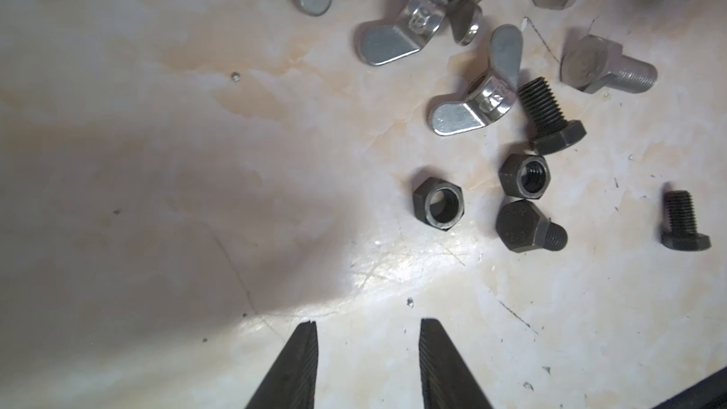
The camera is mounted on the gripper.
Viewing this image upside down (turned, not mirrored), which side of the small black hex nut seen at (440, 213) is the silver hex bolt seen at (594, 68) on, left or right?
Left
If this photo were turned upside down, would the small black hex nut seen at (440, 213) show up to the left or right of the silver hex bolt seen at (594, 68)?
Right
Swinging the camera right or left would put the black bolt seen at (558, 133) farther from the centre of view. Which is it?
Left
